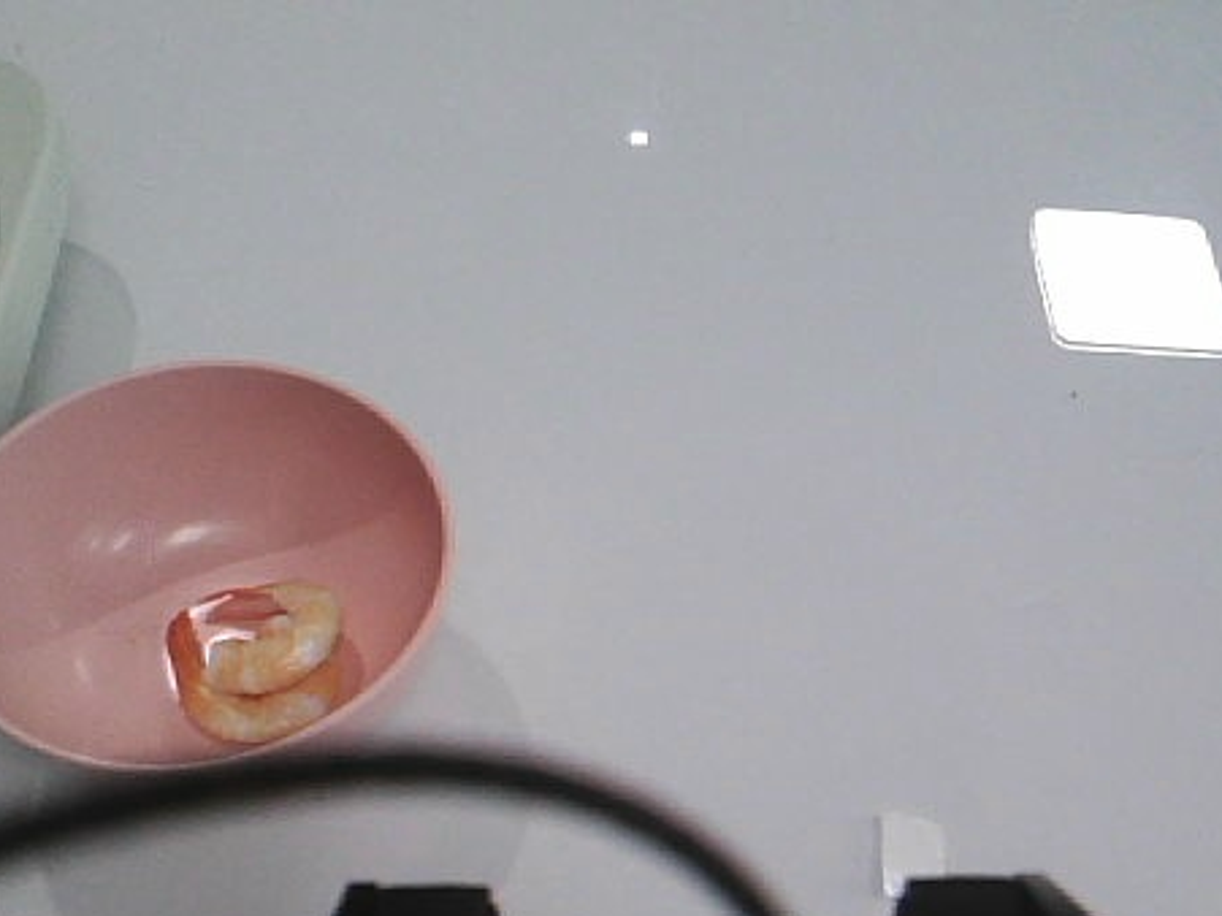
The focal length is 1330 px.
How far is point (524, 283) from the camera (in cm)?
50.8
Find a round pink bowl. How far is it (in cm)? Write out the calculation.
Location: (169, 486)
Edge pixels: (149, 370), (222, 756)
Span in pixels = sqrt((222 - 149)^2 + (756 - 370)^2) = 393 px
Real span ≈ 11.3 cm
Distance = focal length * real span / span in pixels = 1330 * 11.3 / 393 = 38.2 cm
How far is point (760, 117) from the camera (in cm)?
57.6
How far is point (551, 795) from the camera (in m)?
0.392
